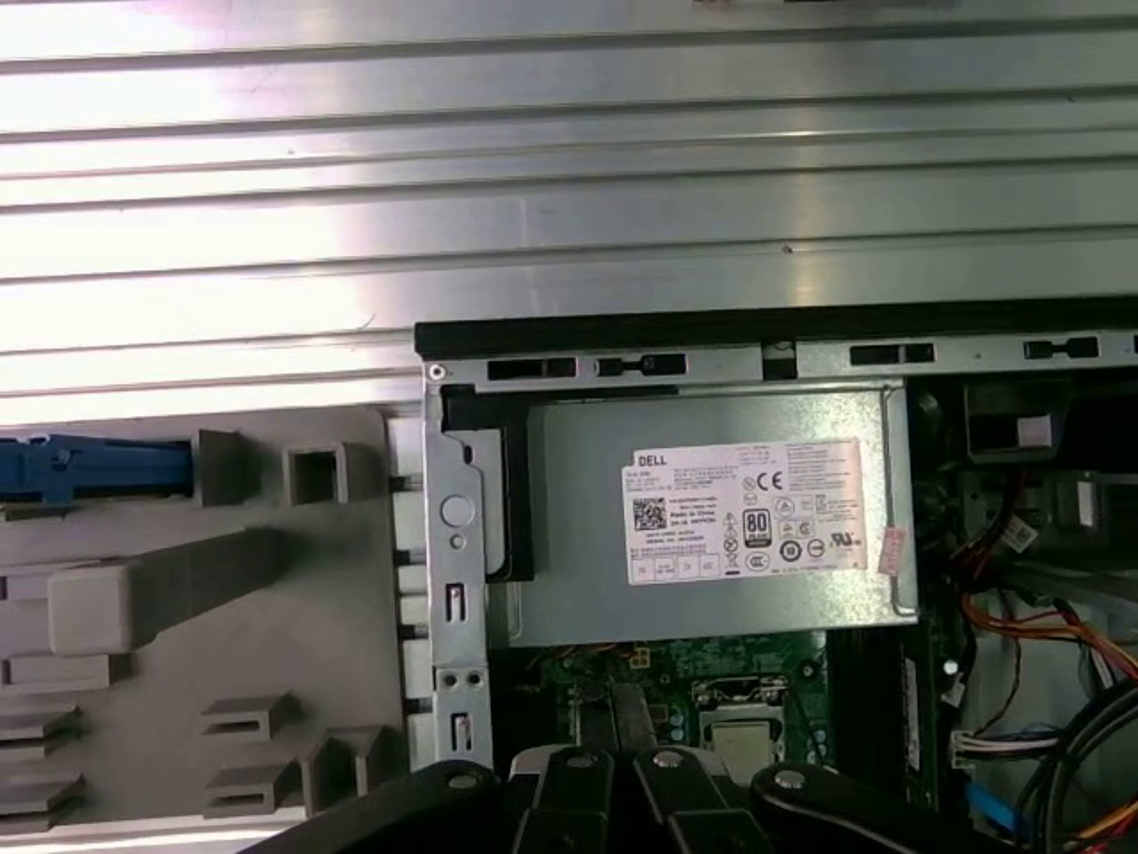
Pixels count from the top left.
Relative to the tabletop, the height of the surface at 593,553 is 6 inches.
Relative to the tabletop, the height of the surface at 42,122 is 0 inches.
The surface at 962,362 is 7 inches above the tabletop.
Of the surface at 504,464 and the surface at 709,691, the surface at 504,464 is higher.
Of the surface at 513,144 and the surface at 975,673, the surface at 513,144 is lower.
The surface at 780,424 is 6 inches above the tabletop.
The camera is 15 inches above the tabletop.
